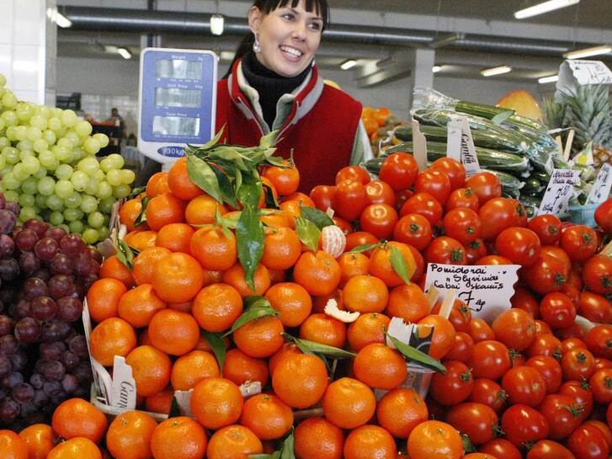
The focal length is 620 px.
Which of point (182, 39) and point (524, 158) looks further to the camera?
point (182, 39)

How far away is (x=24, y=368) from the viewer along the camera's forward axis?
1.20 metres

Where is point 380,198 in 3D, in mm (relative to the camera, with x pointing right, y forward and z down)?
(182, 1502, -76)

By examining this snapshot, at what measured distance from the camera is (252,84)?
2.57 metres

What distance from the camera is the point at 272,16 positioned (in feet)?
7.92

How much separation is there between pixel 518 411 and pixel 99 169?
120 centimetres

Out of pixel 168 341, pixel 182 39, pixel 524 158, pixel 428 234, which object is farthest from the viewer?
pixel 182 39

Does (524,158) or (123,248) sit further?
(524,158)

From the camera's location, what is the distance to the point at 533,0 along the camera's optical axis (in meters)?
11.4

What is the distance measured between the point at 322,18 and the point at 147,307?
1685mm

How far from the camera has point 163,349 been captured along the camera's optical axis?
113 centimetres

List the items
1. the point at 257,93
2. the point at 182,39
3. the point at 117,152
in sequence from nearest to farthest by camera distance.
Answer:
the point at 257,93
the point at 117,152
the point at 182,39

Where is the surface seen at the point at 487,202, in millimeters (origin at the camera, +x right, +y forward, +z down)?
(465, 1576, -69)

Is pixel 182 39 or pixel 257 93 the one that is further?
pixel 182 39

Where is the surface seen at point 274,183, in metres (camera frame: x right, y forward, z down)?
(-0.07, 1.44, -0.11)

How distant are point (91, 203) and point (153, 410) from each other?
2.31 feet

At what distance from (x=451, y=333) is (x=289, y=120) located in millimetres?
1533

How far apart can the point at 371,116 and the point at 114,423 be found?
5.64 metres

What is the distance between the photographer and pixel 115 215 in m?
1.53

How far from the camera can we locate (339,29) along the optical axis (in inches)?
443

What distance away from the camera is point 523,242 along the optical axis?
148cm

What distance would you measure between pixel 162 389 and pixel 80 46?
14.6 m

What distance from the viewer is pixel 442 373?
1.22 m
